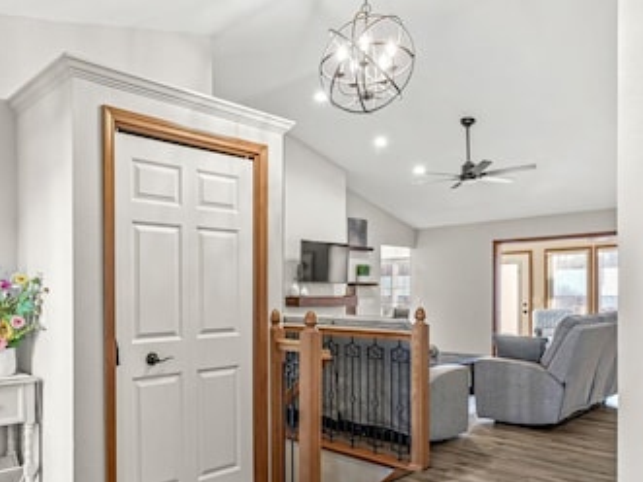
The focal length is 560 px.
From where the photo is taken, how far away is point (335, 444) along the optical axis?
4.59m

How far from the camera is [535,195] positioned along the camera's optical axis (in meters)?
8.55

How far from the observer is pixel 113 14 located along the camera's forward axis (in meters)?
3.42

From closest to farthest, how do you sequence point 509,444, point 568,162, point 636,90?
point 636,90 → point 509,444 → point 568,162

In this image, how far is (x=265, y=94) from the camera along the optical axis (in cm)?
627

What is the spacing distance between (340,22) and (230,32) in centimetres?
89

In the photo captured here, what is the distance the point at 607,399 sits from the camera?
6418mm

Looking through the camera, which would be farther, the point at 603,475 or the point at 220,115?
the point at 603,475

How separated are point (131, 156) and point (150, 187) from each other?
0.60ft

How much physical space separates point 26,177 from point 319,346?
1.88m

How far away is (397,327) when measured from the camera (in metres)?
4.40

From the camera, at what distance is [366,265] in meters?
9.10

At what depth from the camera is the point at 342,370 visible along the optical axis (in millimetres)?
4773

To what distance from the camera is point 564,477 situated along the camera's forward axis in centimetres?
384

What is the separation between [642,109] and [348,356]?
10.1 ft

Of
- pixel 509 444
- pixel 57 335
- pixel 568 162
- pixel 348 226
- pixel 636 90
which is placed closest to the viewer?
pixel 636 90

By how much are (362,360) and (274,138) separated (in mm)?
2048

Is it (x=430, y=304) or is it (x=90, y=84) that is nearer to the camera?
(x=90, y=84)

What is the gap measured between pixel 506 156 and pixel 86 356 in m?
6.29

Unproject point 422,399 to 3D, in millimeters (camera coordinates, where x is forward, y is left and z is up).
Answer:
(4037, -719, -1157)

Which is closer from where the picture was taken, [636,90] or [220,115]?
[636,90]

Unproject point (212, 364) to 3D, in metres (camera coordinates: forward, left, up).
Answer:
(3.10, 0.63, -0.71)

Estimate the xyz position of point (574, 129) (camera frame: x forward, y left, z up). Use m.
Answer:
(6.75, -2.78, 1.20)
